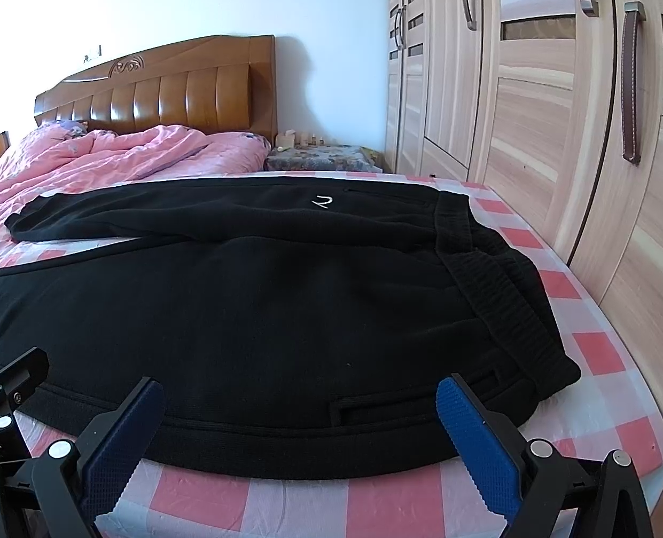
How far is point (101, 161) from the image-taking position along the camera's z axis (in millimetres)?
1025

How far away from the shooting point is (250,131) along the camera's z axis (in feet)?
5.284

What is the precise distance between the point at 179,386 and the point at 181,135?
139.5 centimetres

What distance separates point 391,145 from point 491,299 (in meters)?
1.461

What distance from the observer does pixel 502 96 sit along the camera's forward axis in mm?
510

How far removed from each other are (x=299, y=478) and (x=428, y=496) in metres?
0.077

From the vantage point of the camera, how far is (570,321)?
277 mm

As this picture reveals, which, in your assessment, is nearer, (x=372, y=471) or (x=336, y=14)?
(x=372, y=471)

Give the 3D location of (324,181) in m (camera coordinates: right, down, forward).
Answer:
(-0.010, -0.140, 0.520)

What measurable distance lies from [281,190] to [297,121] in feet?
4.711

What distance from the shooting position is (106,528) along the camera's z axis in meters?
0.123

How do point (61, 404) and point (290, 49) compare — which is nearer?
point (61, 404)

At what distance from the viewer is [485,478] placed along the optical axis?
0.069 m

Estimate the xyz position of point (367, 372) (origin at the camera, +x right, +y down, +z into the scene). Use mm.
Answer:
(25, 70, 216)

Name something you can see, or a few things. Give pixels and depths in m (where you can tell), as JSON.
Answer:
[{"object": "wardrobe", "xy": [540, 95], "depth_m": 0.391}, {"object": "small white logo", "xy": [322, 204]}]

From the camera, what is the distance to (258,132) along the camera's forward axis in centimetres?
163.0

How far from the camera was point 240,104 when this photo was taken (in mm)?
1513

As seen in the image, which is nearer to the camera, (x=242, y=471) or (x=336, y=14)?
(x=242, y=471)
